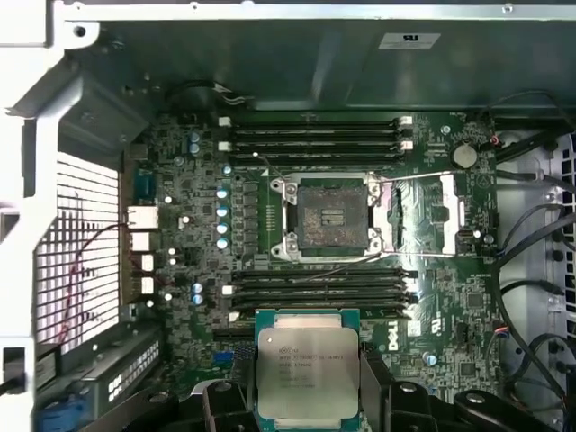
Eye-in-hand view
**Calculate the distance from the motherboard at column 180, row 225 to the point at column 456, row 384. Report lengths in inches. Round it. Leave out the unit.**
11

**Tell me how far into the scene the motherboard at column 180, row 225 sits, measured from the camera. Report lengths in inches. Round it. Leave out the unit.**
12

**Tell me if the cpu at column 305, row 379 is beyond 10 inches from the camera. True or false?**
false

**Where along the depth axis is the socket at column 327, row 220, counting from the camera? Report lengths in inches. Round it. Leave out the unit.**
12

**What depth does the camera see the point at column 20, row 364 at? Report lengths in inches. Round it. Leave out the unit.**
6

